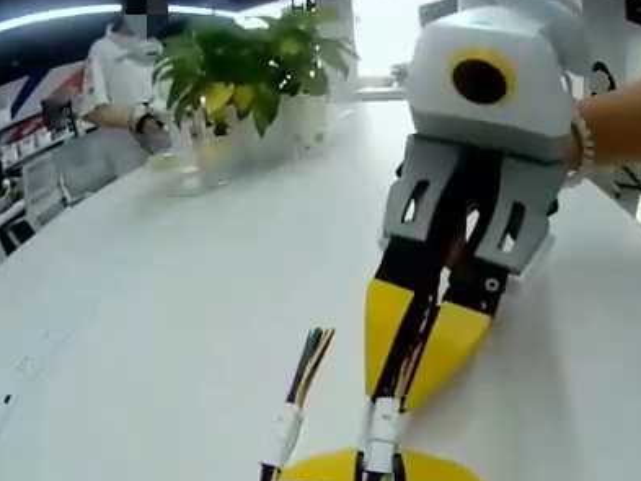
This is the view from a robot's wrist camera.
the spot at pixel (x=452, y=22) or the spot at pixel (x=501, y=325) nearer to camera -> The spot at pixel (x=452, y=22).
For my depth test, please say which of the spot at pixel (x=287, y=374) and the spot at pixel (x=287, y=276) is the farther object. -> The spot at pixel (x=287, y=276).
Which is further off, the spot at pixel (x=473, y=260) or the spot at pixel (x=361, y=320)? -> The spot at pixel (x=361, y=320).
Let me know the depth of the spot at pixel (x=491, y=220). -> 13.8 cm.
